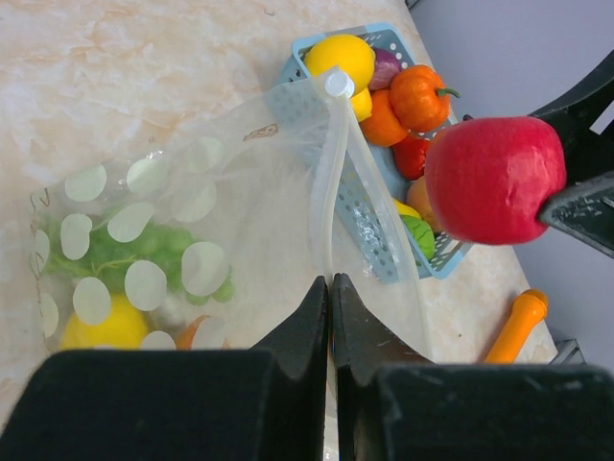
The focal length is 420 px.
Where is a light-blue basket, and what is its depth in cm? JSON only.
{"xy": [378, 34], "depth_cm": 53.9}
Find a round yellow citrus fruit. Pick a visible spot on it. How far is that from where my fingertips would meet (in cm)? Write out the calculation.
Where the fingertips would meet: at (332, 284), depth ≈ 14.9 cm
Round yellow citrus fruit: at (344, 52), depth ≈ 42.7 cm
Ahead = object depth − fingertip depth = 42.7 − 14.9 = 27.8 cm
Right of the fingertips ≈ 1.2 cm
Down from the fingertips ≈ -20.3 cm
Total distance = √(ahead² + right² + down²) = √(27.8² + 1.2² + (-20.3)²) = 34.4 cm
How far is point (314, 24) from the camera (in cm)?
59.2
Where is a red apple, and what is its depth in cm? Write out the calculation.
Pixel: (494, 167)
Opposite edges: (427, 184), (565, 177)
Span in the image = √((565 − 427)² + (184 − 177)²) = 138 px
Real span ≈ 7.0 cm
Distance from the camera = focal length × real span / span in the image = 420 × 7.0 / 138 = 21.3 cm
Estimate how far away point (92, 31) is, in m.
0.385
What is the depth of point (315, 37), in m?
0.446
